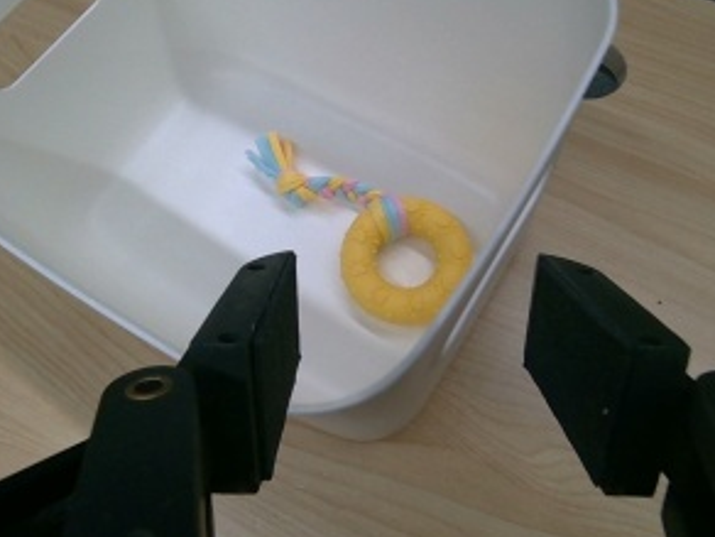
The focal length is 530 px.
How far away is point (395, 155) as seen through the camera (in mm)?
313

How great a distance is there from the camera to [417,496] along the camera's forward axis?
25.3cm

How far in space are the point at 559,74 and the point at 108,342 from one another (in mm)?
270

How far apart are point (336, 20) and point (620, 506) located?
0.276 meters

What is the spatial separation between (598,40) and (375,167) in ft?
0.525

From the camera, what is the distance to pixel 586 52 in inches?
7.17

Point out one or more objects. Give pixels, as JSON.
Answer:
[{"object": "yellow ring toy", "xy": [407, 268]}]

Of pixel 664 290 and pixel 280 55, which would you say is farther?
pixel 280 55

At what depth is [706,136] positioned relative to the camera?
0.302m

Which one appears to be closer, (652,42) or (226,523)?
(226,523)

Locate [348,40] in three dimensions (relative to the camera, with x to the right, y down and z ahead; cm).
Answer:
(-0.4, -12.3, 28.8)

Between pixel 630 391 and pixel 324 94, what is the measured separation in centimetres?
29.2

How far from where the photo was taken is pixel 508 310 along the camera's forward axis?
0.918ft

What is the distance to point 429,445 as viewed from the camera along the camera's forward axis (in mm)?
260

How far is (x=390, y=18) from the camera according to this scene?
255 mm

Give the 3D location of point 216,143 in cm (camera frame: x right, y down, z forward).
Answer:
(-8.9, -7.9, 34.2)

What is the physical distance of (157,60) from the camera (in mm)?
331

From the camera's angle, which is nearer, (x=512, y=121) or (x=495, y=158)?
(x=512, y=121)
